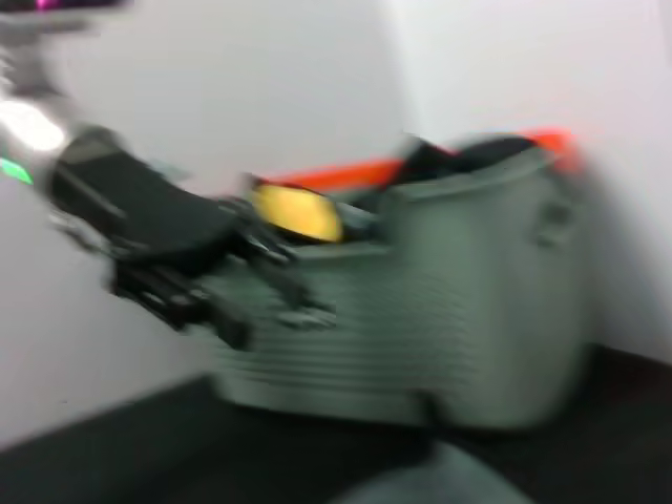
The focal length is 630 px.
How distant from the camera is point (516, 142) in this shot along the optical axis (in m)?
0.554

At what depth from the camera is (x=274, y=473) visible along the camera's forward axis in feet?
1.644

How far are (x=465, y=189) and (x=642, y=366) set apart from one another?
0.247 meters

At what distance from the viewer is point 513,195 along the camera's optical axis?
45.8 centimetres

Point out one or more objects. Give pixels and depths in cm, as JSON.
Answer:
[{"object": "storage box", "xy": [453, 293], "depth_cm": 46.2}]

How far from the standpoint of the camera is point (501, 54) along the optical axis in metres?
0.666

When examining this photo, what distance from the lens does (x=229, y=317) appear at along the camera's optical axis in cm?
37.4

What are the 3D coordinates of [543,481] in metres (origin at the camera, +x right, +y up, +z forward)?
(0.131, -0.149, 0.419)

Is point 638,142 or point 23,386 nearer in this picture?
point 638,142

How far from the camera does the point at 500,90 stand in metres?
0.685

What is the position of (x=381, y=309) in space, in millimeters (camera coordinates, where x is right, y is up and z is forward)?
(30, -43, 492)

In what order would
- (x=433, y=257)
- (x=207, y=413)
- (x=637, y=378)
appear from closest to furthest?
(x=433, y=257) < (x=637, y=378) < (x=207, y=413)

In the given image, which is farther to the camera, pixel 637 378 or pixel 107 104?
pixel 107 104

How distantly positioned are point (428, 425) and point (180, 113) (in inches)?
17.40

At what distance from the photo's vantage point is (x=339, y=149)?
804 mm

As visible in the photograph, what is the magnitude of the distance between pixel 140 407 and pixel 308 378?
241 mm

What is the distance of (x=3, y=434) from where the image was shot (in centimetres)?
68.4

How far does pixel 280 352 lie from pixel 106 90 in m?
0.350
